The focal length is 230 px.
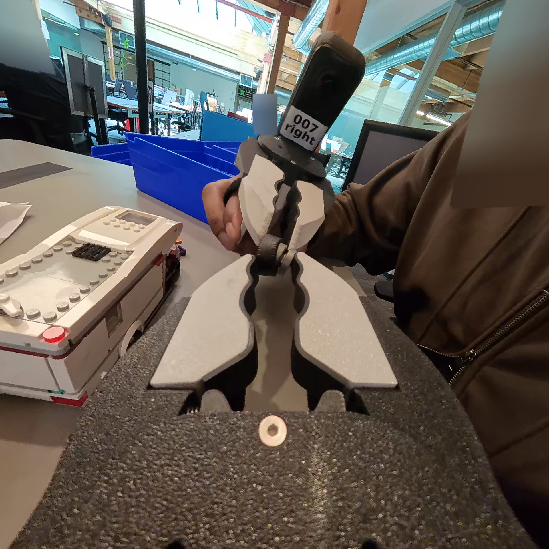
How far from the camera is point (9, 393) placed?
13.8 centimetres

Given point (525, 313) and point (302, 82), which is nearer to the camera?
point (302, 82)

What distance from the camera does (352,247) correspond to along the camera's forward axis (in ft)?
1.410

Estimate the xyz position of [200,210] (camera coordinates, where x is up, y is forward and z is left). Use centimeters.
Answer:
(11.7, 42.4, 13.6)

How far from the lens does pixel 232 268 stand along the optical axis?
0.112 meters

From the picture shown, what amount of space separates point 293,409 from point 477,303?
0.770 feet

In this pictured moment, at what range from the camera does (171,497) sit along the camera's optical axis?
4.1 centimetres

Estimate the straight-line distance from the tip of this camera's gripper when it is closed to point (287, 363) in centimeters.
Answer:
12.5

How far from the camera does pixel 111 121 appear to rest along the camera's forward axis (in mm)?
3997

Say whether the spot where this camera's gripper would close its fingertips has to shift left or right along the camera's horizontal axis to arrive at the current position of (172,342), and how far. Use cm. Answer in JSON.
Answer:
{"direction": "left", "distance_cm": 3.3}

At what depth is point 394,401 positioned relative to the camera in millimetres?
59

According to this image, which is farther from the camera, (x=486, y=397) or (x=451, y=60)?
(x=451, y=60)

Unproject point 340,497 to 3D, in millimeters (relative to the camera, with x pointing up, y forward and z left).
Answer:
(-40, 41, -12)

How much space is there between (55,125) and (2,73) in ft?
0.988

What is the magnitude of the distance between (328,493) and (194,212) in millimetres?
450

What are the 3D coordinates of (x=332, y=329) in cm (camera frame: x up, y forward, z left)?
(-1.9, 7.9, -2.0)

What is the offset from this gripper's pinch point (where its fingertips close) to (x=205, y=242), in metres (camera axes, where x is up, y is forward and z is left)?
(0.043, 0.234, 0.112)

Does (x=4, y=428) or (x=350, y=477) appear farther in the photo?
(x=4, y=428)

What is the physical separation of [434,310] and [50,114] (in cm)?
241.7

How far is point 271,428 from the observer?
5.2 centimetres

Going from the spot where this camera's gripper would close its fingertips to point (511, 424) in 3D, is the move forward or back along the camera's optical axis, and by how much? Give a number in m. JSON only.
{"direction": "forward", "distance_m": 0.057}

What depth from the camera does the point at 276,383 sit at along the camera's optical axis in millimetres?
203

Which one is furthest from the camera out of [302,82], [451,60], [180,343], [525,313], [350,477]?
[451,60]

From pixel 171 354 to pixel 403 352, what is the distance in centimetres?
7.1

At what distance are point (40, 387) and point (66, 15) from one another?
25.622 feet

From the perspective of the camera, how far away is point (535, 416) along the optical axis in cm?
18.8

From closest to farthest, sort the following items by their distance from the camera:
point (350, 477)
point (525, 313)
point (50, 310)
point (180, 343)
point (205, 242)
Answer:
point (350, 477) → point (180, 343) → point (50, 310) → point (525, 313) → point (205, 242)
